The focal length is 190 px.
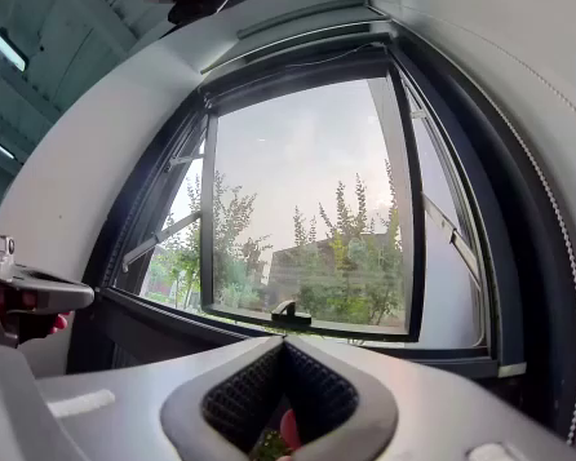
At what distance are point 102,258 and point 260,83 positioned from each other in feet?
2.31

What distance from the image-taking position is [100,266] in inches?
13.70

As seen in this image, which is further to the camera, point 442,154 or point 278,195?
point 278,195

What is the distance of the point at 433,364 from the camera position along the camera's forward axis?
126 mm

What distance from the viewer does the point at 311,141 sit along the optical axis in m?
0.58

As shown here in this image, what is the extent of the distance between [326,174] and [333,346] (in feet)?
1.71

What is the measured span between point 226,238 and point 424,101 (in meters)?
0.65

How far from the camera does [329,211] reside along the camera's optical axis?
0.55 meters

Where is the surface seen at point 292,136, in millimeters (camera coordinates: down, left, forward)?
(-301, -15, 600)

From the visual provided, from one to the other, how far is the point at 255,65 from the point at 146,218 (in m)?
0.61

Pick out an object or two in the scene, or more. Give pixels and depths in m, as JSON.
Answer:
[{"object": "handle", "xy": [292, 315], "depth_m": 0.536}]

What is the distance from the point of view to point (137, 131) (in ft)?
1.49

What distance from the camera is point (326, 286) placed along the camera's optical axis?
531 millimetres

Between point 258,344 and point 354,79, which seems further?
point 354,79

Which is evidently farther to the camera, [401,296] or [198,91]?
[198,91]

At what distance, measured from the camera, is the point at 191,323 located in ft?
0.70

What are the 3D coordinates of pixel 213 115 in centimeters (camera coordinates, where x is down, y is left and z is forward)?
(-46.4, 29.4, 70.5)

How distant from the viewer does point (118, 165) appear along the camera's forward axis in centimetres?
40.8
